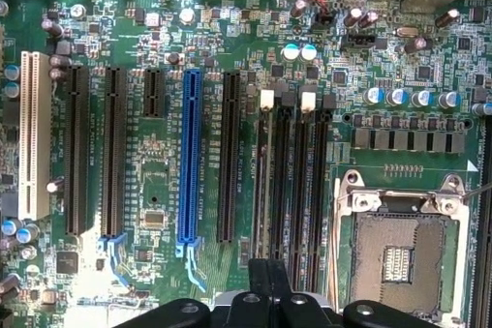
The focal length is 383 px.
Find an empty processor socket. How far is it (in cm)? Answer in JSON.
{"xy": [399, 258], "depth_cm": 20.9}
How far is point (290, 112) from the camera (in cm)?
19.6
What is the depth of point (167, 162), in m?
0.208
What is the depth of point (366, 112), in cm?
20.7
